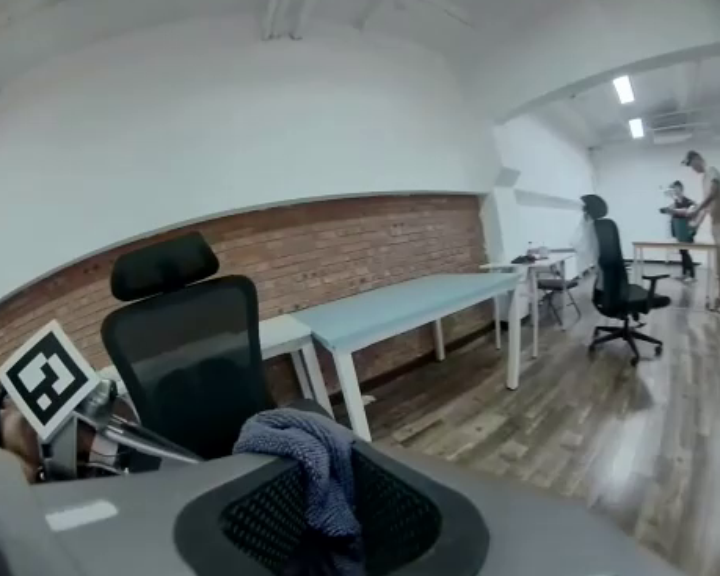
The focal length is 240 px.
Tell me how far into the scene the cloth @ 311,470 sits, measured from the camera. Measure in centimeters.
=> 7.0
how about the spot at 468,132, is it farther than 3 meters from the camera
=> nope
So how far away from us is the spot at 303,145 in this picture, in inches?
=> 54.1
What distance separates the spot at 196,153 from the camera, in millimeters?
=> 1099
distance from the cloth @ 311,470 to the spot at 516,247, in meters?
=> 2.710
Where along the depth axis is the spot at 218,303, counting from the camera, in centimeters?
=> 66.2
